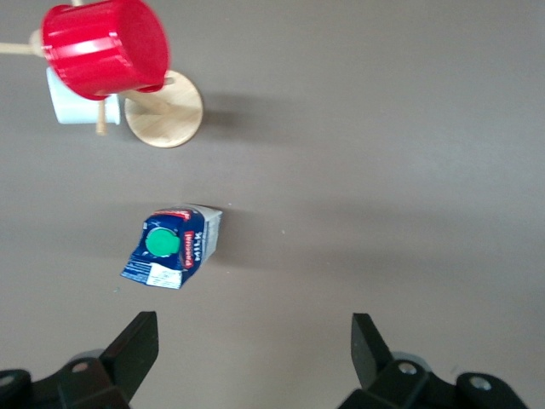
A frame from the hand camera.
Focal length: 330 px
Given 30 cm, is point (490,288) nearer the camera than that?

No

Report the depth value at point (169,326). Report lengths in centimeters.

59.0 cm

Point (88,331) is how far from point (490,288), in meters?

0.725 m

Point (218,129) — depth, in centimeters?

55.0 cm

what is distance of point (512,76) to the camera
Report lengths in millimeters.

542 mm

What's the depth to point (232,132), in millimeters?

551 mm

